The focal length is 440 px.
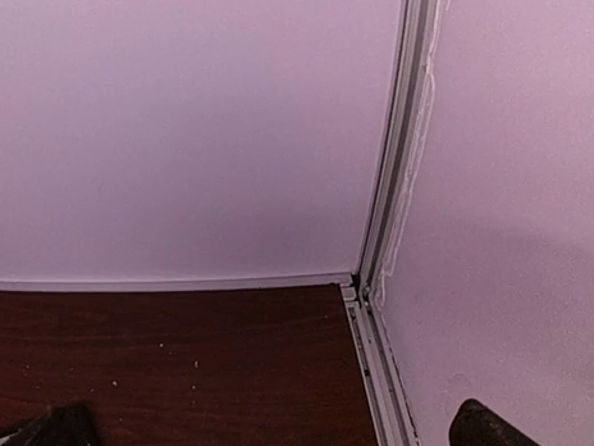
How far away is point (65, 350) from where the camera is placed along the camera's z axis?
1.759ft

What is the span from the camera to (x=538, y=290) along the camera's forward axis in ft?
0.92

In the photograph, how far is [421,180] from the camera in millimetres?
499

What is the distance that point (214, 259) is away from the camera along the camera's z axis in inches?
25.40

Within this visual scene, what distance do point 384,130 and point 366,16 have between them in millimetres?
153

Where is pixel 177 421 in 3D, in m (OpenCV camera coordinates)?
(-0.142, 0.244, 0.482)

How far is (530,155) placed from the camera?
285 millimetres

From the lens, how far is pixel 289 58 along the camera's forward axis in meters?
0.47

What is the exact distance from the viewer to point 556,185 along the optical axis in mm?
258

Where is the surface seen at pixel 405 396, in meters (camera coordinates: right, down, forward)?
(0.141, 0.222, 0.519)

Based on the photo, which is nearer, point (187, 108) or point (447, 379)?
point (447, 379)

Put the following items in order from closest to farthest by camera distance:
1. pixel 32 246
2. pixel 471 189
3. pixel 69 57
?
1. pixel 471 189
2. pixel 69 57
3. pixel 32 246

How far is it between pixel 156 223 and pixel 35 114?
22.5cm

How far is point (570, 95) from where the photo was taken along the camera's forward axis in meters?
0.23

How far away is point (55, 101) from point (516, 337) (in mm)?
533

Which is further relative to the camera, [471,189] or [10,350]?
[10,350]

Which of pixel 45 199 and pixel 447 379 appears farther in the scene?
pixel 45 199

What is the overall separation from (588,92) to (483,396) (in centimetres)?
27.1

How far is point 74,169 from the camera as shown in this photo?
50.9 centimetres

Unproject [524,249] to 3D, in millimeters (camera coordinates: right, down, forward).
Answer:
(173, 21, 301)

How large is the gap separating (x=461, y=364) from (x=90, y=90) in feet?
1.65

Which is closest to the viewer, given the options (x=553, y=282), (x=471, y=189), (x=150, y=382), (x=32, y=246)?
(x=553, y=282)

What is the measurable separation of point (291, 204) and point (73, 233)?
1.047 ft
